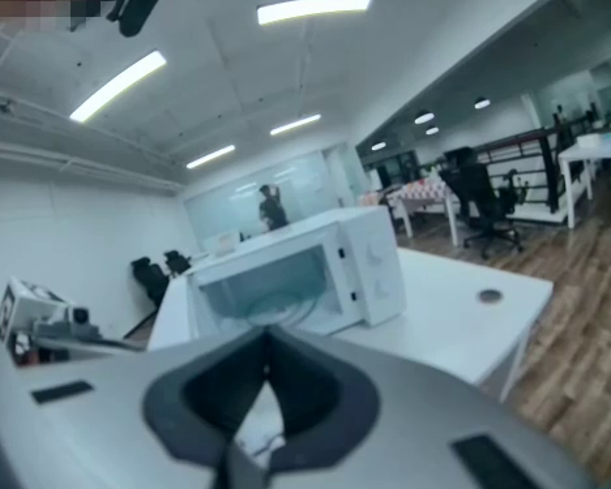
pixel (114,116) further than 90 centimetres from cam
yes
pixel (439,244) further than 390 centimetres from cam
no
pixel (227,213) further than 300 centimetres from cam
yes
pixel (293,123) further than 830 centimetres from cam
no
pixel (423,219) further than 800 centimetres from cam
no
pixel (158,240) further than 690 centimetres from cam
no
